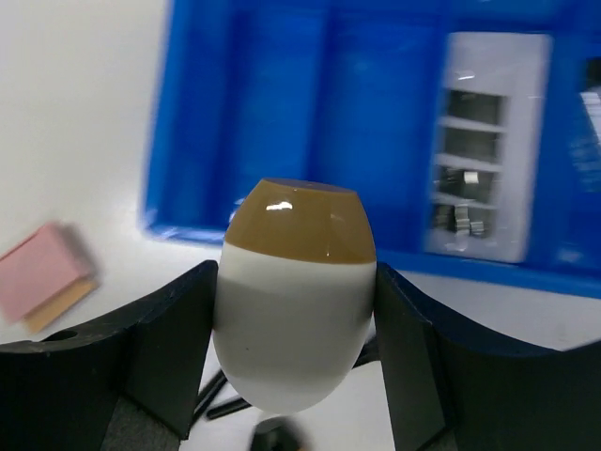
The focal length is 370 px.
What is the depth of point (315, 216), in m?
0.111
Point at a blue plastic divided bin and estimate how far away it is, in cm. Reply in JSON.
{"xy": [312, 89], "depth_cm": 29.8}
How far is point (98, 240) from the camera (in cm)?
31.0
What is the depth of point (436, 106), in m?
0.267
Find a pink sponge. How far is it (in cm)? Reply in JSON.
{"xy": [40, 267], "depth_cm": 29.0}
